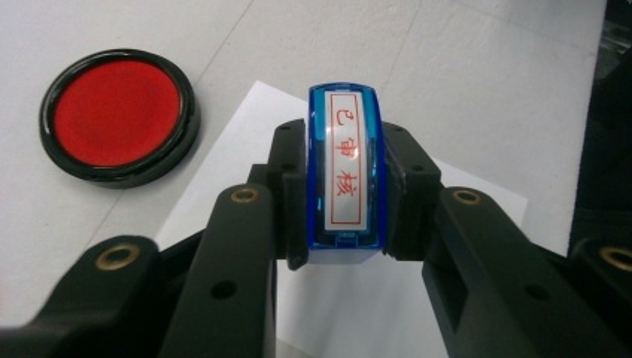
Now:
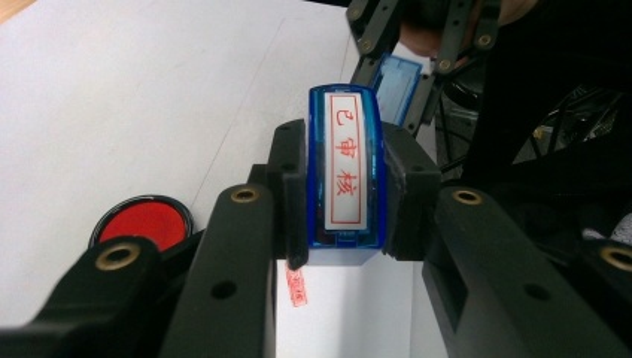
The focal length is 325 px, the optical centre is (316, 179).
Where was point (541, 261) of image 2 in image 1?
on the gripper
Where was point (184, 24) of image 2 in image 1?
out of view
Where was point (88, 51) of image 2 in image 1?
out of view
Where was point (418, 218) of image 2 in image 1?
on the gripper
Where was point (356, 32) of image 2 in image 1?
moved
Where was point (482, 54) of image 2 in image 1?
moved
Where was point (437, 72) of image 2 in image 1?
moved
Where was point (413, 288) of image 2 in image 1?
hidden
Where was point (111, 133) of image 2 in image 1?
out of view
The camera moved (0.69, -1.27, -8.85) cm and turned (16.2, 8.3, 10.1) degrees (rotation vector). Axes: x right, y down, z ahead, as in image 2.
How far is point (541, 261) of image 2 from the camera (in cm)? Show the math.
Match in image 1: it moves with the camera, so can't triangulate
Depth ≈ 5.8 cm
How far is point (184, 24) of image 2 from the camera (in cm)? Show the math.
Match in image 1: out of view, so can't triangulate
Depth ≈ 40.3 cm
